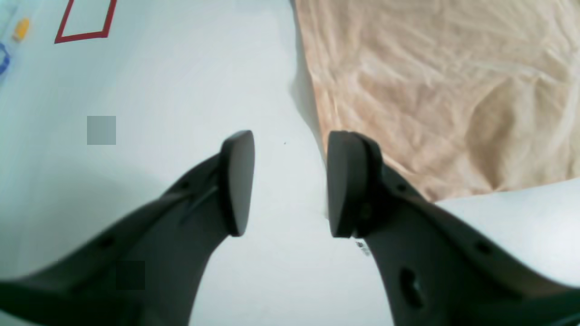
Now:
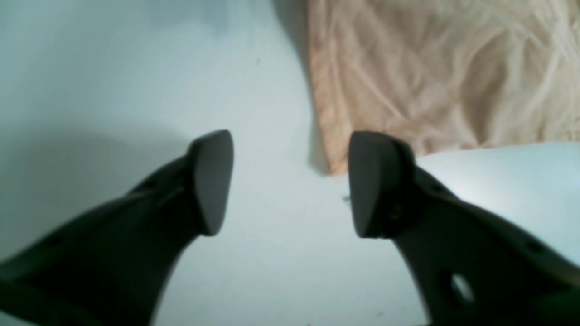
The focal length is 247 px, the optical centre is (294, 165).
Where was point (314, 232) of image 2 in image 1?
[333, 273]
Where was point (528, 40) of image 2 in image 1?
[539, 80]
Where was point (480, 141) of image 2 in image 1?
[493, 185]
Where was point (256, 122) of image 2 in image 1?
[284, 187]
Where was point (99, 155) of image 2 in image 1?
hidden
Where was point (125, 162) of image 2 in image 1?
hidden
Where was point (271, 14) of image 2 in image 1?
[292, 109]
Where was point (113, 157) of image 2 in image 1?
hidden
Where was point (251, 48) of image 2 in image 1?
[279, 135]
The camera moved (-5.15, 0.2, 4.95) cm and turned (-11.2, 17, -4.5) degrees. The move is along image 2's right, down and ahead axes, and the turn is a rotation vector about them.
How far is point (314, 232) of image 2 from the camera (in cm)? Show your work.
In image 1: (333, 273)
Lens distortion: small
Without the rotation = (333, 273) rotated by (11.2, -17, 4.5) degrees = (253, 219)
Disparity in x = 253 - 314 = -61 px
Pixels from centre = 253 - 294 = -41 px
Depth = (focal length · move right - pixels from centre · move ahead) / disparity = (247 · (-5.15) - (-41) · 4.95) / (-61) = (-1272.05 - (-202.95)) / (-61) = -1069.1 / (-61) = 17.5 cm
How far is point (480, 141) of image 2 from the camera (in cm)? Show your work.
In image 1: (493, 185)
Lens distortion: small
Without the rotation = (493, 185) rotated by (11.2, -17, 4.5) degrees = (393, 147)
Disparity in x = 393 - 480 = -87 px
Pixels from centre = 393 - 294 = 99 px
Depth = (focal length · move right - pixels from centre · move ahead) / disparity = (247 · (-5.15) - 99 · 4.95) / (-87) = (-1272.05 - 490.05) / (-87) = -1762.1 / (-87) = 20.3 cm
